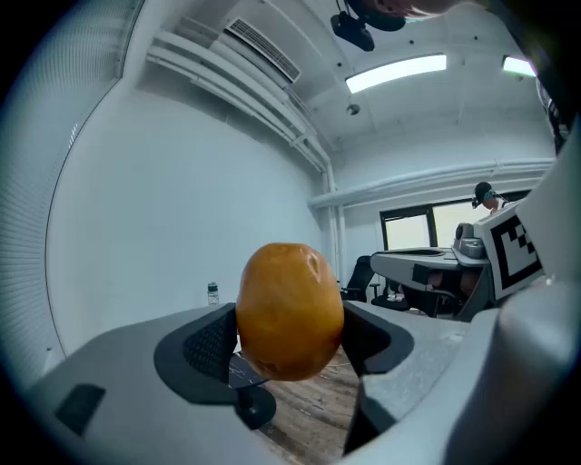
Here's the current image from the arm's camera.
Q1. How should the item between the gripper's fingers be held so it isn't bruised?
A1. With a gentle, steady grip

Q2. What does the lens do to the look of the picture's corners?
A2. The wide-angle lens leaves the corners dark and bends straight lines near the edges.

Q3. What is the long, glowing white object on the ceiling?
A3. A ceiling light

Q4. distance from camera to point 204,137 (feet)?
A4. 3.4ft.

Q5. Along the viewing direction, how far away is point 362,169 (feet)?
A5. 7.0ft.

